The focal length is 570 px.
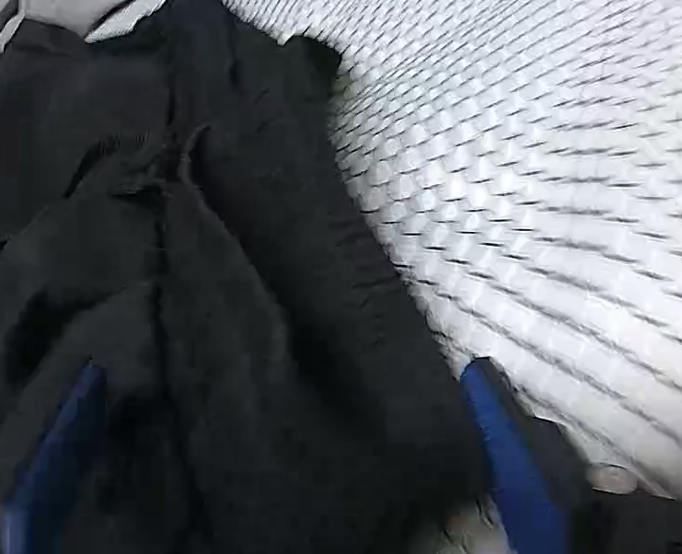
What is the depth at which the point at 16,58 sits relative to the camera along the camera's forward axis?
11.74 inches

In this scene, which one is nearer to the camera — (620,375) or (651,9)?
(620,375)

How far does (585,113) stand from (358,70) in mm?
110

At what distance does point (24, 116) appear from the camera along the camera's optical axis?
0.289 metres

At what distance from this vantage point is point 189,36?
0.289 m

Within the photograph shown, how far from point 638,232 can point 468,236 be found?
0.049 metres

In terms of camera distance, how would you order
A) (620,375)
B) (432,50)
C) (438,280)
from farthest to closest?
(432,50)
(438,280)
(620,375)

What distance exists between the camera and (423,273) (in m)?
0.161

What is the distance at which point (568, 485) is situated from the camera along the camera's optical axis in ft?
0.256

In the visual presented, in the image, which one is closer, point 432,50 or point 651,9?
point 651,9

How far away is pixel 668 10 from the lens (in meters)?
0.158

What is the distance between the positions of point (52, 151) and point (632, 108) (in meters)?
0.280

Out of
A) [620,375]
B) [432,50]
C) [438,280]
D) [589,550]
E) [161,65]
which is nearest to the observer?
[589,550]

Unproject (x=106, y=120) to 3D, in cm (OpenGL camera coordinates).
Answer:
(-12.4, 8.2, -27.3)

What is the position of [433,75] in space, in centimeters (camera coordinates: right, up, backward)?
(3.7, 7.6, -20.4)

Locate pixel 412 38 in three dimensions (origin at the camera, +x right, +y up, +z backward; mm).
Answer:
(33, 101, -225)

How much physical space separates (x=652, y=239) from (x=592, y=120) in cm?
4.7

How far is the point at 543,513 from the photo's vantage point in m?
0.076

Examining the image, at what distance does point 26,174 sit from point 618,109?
28.9 centimetres

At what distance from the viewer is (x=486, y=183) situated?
0.542ft

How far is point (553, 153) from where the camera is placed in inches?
6.18

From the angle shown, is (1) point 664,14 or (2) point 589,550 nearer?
(2) point 589,550
